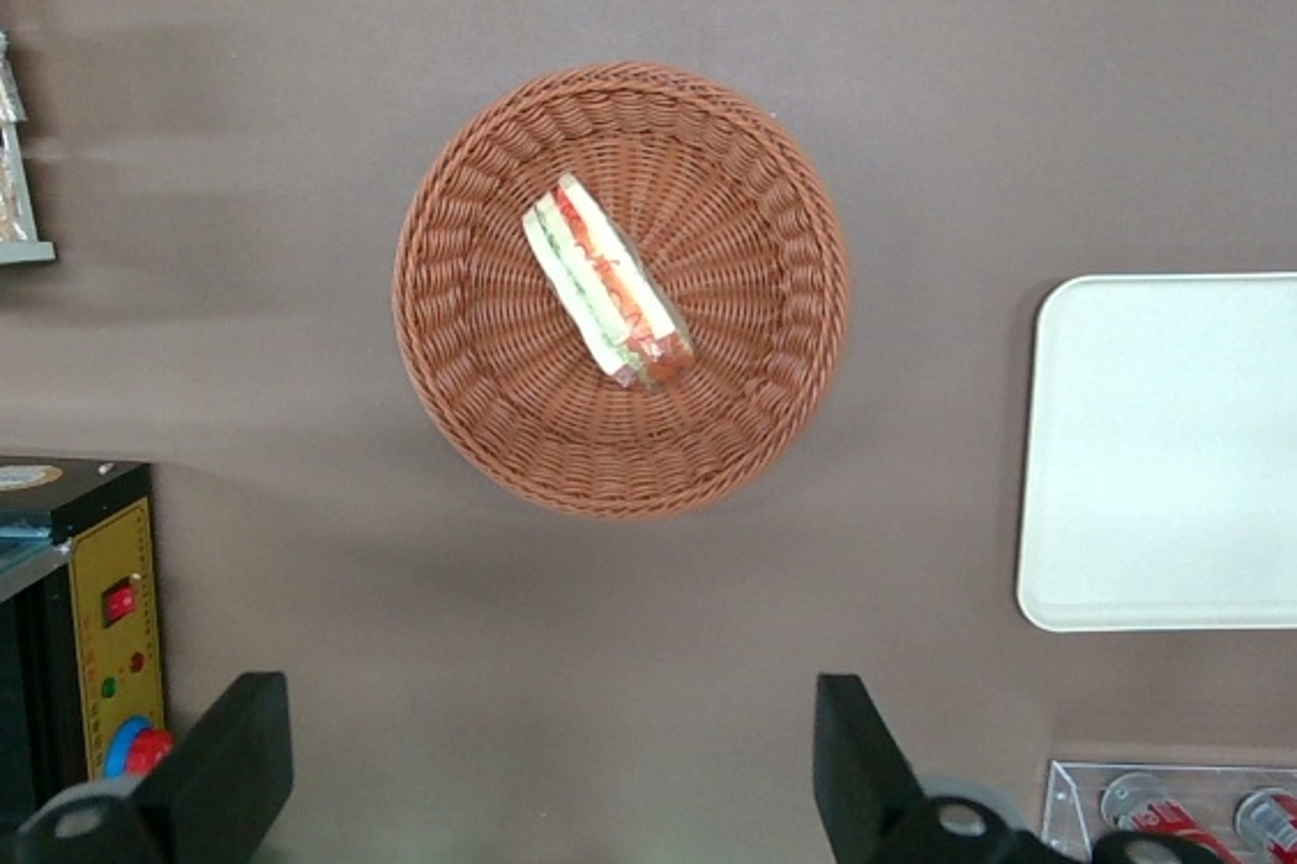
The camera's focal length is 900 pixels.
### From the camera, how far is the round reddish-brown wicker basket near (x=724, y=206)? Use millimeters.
That's 603 mm.

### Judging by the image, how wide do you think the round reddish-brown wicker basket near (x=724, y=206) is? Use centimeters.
Something like 29.0 cm.

